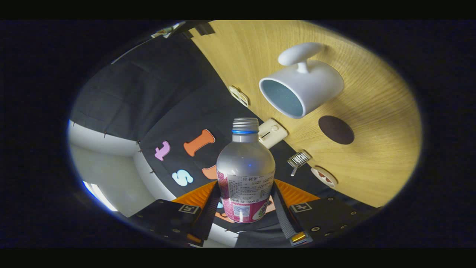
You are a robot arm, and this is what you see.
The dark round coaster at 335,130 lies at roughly 0.191 meters from the camera.
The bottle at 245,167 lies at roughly 0.103 meters from the camera.
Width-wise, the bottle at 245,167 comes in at 0.057 meters.
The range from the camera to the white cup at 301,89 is 0.083 meters.
